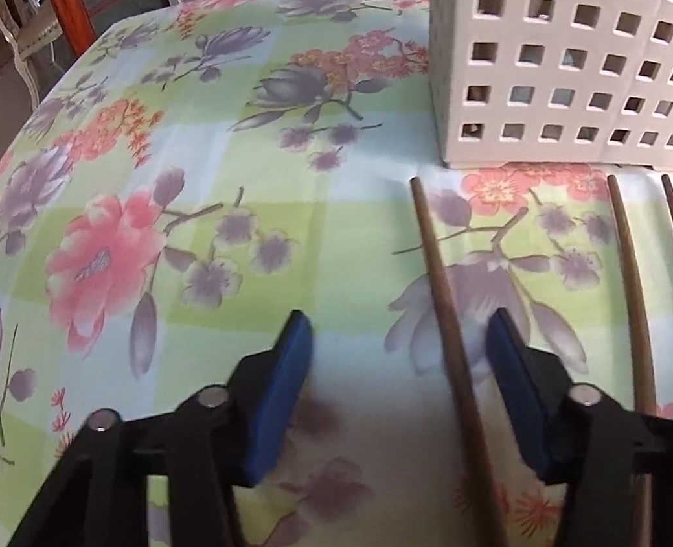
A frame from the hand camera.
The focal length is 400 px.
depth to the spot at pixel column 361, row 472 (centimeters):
11.1
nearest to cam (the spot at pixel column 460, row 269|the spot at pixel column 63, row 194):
spot at pixel column 460, row 269
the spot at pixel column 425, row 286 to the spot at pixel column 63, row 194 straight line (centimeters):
21.0
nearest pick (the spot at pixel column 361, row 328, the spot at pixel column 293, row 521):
spot at pixel column 293, row 521
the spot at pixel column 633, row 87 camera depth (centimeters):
10.7
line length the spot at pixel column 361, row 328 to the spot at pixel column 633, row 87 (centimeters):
13.7
